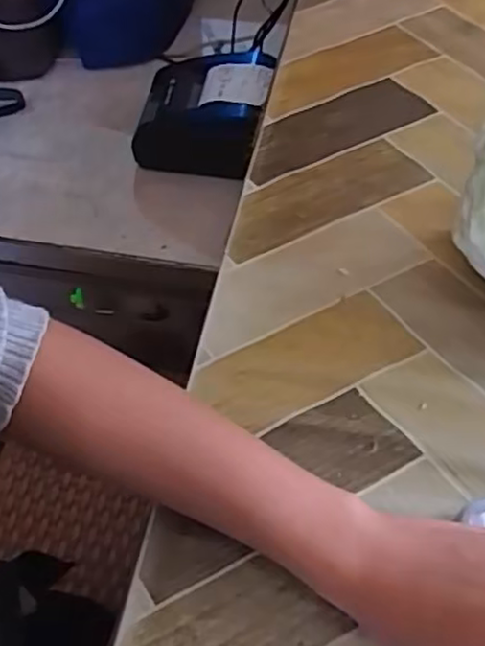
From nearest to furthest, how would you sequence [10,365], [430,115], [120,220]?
[10,365], [430,115], [120,220]

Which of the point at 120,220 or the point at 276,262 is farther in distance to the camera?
the point at 120,220

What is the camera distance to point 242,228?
0.463m

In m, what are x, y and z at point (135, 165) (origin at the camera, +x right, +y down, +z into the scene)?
(-0.117, -0.173, 0.723)

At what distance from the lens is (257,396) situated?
16.03 inches

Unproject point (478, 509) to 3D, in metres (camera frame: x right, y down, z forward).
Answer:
(0.121, 0.094, 0.369)

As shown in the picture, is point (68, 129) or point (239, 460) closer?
point (239, 460)

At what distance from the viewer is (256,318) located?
1.421 feet

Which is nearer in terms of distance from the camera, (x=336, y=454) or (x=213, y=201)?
(x=336, y=454)

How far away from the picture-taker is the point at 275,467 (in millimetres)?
342

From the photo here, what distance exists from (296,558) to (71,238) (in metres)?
0.448

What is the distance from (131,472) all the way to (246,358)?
0.346 ft

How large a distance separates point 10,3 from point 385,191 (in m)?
0.490

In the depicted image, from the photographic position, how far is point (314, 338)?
0.424 meters

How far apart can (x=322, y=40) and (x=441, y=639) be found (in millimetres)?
445

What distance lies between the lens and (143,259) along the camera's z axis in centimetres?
67.7

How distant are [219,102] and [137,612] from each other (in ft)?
1.522

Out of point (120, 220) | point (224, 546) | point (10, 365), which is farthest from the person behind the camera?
point (120, 220)

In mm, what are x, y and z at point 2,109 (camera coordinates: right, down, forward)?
(-278, -247, 751)

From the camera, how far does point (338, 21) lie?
22.25 inches

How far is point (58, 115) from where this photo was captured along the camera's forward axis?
754mm

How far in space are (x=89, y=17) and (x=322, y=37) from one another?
0.320 meters

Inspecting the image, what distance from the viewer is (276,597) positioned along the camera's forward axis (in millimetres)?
359
